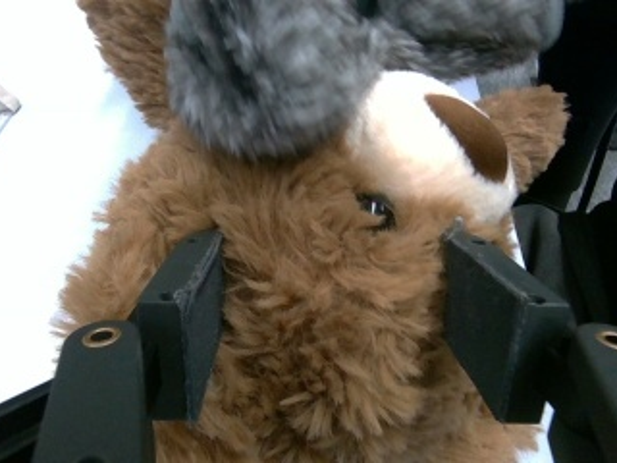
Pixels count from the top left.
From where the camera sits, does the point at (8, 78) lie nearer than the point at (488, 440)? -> no
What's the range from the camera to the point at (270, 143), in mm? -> 92 millimetres
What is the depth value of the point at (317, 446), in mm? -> 88 millimetres
